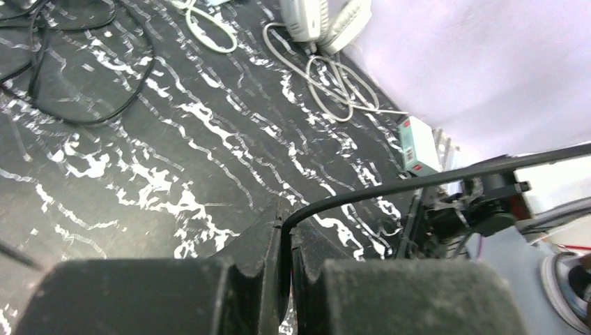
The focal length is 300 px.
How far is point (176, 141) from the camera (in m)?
0.320
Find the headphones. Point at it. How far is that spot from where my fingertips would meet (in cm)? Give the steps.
Where the fingertips would meet: at (285, 206), depth ≈ 14.9 cm
Headphones: at (318, 29), depth ≈ 50.7 cm
Forward = object depth - fingertip depth = 50.7 - 14.9 = 35.8 cm
Right of the fingertips ≈ 5.1 cm
Down from the fingertips ≈ -25.5 cm
Total distance = √(forward² + right² + down²) = √(35.8² + 5.1² + (-25.5)²) = 44.2 cm
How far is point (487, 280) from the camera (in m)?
0.032
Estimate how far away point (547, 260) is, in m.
0.627
